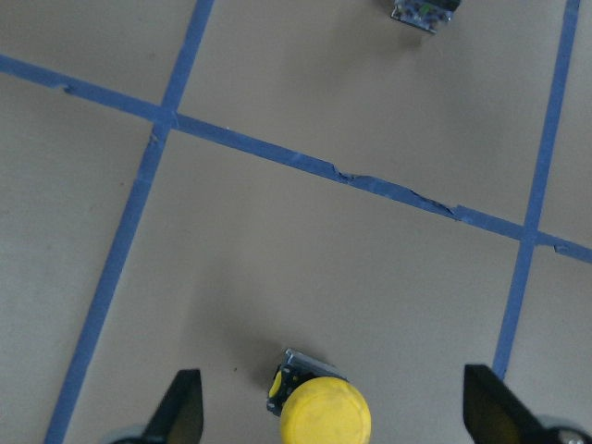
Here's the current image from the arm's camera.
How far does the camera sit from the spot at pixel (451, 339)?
around 0.264 m

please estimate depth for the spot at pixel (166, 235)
around 0.250 m

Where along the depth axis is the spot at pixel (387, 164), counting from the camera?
around 0.269 m

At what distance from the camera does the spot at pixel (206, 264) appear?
around 0.251 m

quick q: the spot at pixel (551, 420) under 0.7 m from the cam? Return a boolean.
true

